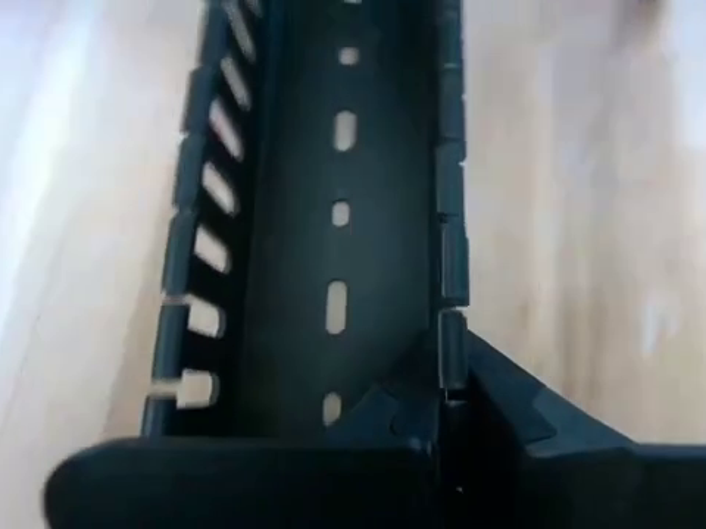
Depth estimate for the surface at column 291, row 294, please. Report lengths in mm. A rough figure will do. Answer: As far as I can tell, the surface at column 291, row 294 is 123 millimetres from the camera.
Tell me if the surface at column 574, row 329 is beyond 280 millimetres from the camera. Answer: No
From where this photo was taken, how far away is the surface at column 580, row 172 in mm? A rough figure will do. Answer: The surface at column 580, row 172 sits 129 millimetres from the camera.
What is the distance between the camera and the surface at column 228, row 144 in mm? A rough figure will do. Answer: The surface at column 228, row 144 appears at a camera distance of 131 millimetres.
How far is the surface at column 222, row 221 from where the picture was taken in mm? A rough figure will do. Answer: The distance between the lens and the surface at column 222, row 221 is 120 millimetres.
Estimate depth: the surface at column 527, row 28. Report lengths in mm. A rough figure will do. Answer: The surface at column 527, row 28 has a depth from the camera of 143 millimetres.
